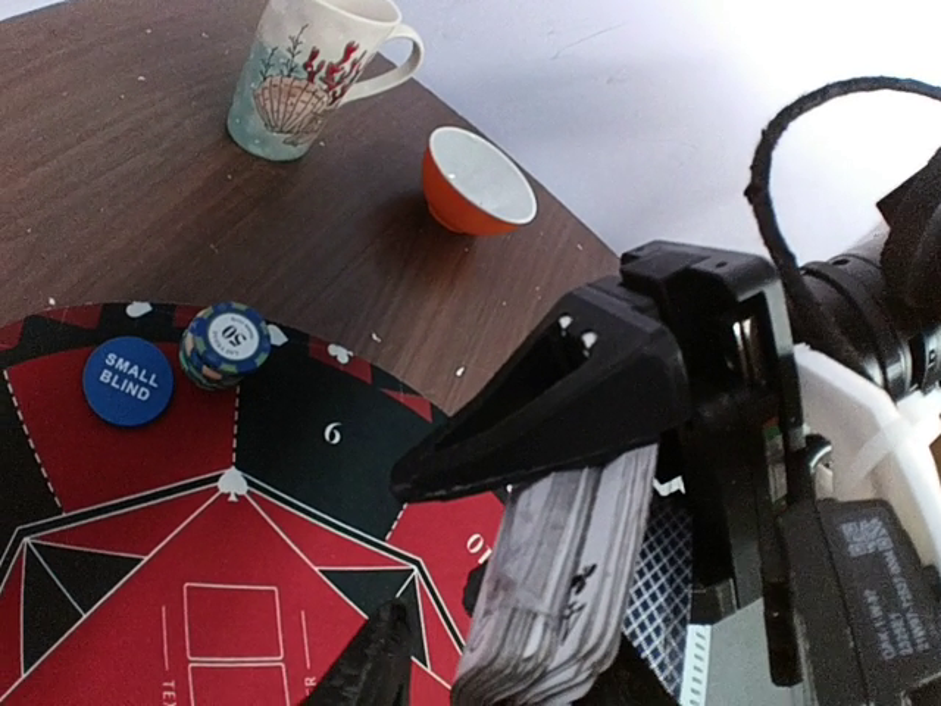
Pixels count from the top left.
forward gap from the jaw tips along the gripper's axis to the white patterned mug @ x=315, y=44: 25.4 cm
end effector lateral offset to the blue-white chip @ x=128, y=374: Left: 18.0 cm
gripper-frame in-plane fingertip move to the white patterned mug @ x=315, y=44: Left: 11.3 cm, then up: 16.5 cm
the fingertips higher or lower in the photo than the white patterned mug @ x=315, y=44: Lower
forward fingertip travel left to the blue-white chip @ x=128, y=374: 11.7 cm
